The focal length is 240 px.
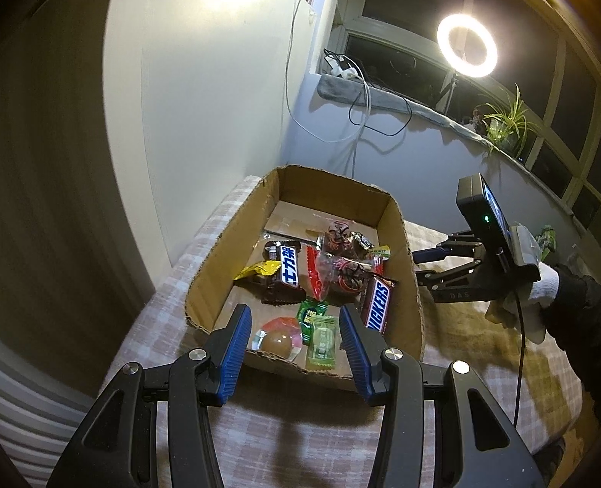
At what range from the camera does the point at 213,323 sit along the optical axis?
7.36 inches

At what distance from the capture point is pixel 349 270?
0.735 feet

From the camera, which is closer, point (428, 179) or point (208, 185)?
point (208, 185)

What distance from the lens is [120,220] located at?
14.5 cm

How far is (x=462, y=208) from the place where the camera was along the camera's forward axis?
16.9 cm

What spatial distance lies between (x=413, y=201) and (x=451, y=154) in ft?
0.739

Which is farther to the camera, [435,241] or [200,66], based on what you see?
[435,241]

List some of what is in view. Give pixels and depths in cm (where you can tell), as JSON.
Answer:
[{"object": "jelly cup", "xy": [279, 339], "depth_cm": 17.8}, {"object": "ring light", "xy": [467, 45]}, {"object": "plant", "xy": [506, 122]}, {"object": "box", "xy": [413, 286], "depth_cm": 19.2}]

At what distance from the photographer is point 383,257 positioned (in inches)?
10.30

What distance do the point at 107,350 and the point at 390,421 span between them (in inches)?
16.21

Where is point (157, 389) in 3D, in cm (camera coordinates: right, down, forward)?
(-4.8, 4.9, 5.7)

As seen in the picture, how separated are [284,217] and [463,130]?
67.8 centimetres

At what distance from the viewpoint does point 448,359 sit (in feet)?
0.661

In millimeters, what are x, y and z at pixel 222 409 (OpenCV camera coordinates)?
(-59, 126, 140)

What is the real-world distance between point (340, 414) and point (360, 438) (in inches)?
1.13

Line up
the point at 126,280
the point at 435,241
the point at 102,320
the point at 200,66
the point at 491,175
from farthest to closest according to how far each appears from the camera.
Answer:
the point at 491,175, the point at 435,241, the point at 102,320, the point at 126,280, the point at 200,66

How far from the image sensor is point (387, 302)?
20.1 cm

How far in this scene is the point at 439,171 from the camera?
672 mm
